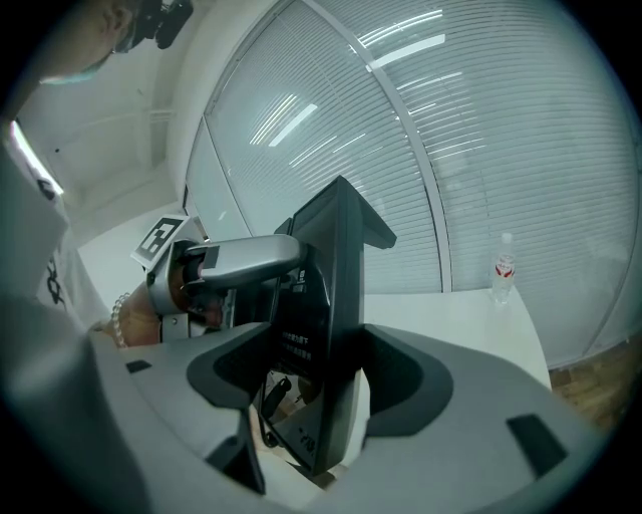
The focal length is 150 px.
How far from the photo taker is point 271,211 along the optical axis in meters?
0.855

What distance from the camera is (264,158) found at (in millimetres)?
703

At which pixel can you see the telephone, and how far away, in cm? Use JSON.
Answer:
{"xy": [325, 302], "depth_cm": 9.7}

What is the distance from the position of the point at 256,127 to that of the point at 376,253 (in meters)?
0.889

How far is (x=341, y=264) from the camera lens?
102mm

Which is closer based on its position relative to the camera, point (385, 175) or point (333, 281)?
point (333, 281)

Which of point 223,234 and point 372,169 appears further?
point 223,234

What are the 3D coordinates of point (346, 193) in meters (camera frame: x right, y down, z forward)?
(0.020, -0.049, 0.116)

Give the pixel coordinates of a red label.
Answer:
(503, 268)

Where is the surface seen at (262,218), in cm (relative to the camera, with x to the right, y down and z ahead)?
(-38.3, -23.0, 92.8)

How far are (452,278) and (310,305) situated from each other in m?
0.638

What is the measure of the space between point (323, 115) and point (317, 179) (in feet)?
0.850

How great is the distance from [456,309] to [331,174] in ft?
2.259

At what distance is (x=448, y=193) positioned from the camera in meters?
0.381

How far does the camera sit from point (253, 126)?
638 mm

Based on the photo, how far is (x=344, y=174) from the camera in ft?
1.800

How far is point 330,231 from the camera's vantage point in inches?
4.37

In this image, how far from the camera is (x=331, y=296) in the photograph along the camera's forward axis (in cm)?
9.6

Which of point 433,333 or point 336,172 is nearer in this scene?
point 433,333
